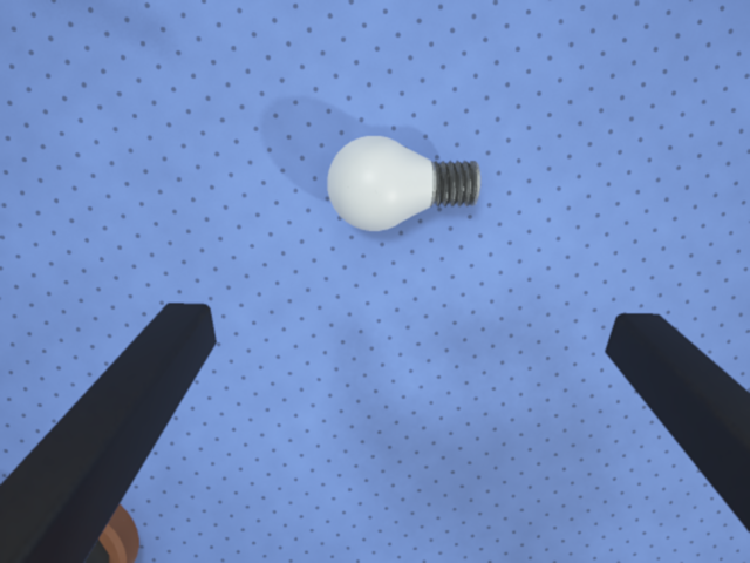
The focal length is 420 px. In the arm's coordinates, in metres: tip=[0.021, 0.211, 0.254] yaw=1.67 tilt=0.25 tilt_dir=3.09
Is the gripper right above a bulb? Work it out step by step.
Bulb: at (395, 183)
Spot straight below the gripper: (382, 247)
Gap right in the image ~ 0.003 m
Gap up in the image ~ 0.039 m
Image right, in the arm's axes = (cos(yaw), sin(yaw)) = (cos(1.67), sin(1.67)) = (-0.099, 0.995)
Image up, in the arm's axes = (-sin(yaw), cos(yaw)) = (-0.995, -0.099)
Move = gap right * image right + gap up * image up = 0.003 * (-0.099, 0.995) + 0.039 * (-0.995, -0.099) = (-0.039, -0.001) m
Goal = tip + move = (0.021, 0.211) + (-0.039, -0.001) = (-0.018, 0.210) m
Distance to move = sqrt((-0.039)**2 + (-0.001)**2) = 0.039 m
Lined up (within 0.02 m)? 0.039 >= 0.02, so no
